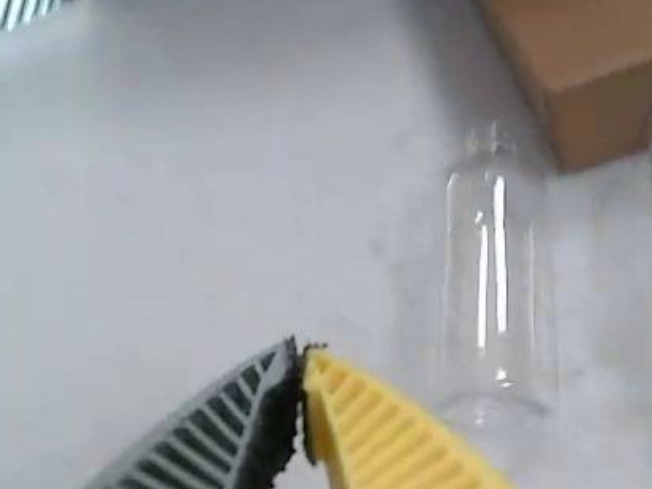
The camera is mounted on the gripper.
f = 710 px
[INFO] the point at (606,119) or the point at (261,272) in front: point at (606,119)
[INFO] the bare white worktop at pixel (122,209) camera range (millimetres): 403
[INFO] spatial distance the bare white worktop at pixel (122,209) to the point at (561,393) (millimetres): 261
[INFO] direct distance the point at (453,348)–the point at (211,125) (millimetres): 213
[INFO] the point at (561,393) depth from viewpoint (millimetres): 245
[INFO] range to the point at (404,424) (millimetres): 108
